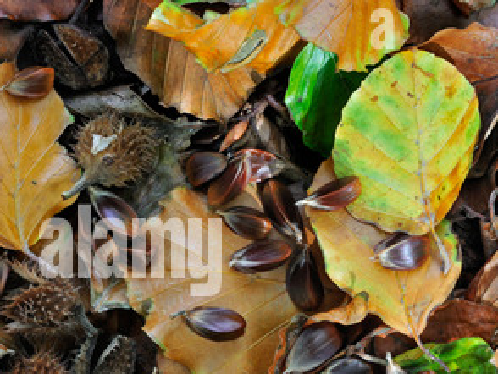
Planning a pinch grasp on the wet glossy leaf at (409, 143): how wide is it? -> I'd say 3.2cm.
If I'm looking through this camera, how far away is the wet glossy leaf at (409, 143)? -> It's roughly 24.5cm from the lens.
